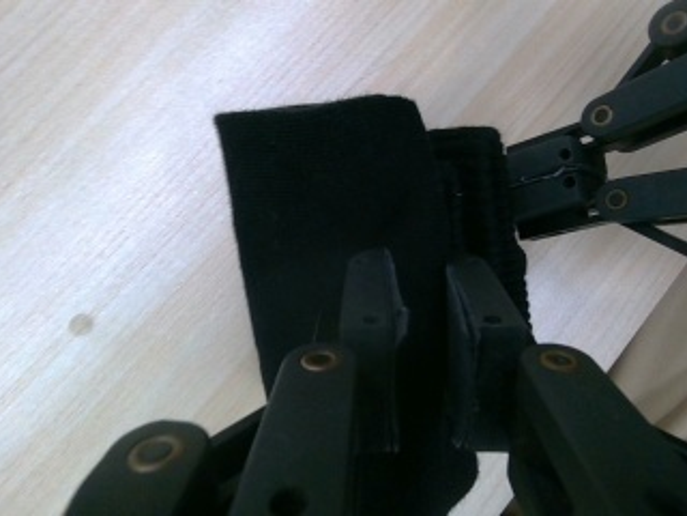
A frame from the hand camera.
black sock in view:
true
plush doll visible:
false
